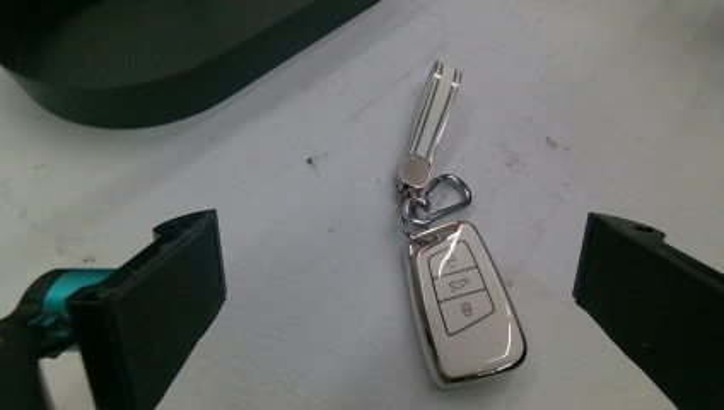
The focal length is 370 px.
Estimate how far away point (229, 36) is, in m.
0.255
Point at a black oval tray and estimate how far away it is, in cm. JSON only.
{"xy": [123, 64], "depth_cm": 23.4}
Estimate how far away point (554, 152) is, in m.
0.224
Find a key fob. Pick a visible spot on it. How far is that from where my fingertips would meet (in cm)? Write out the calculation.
Where the fingertips would meet: pixel (393, 229), depth ≈ 11.4 cm
Key fob: pixel (468, 328), depth ≈ 15.2 cm
Ahead = object depth - fingertip depth = 15.2 - 11.4 = 3.8 cm
Right of the fingertips ≈ 3.4 cm
Down from the fingertips ≈ 4.3 cm
Total distance = √(ahead² + right² + down²) = √(3.8² + 3.4² + 4.3²) = 6.7 cm
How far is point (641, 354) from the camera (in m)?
0.075
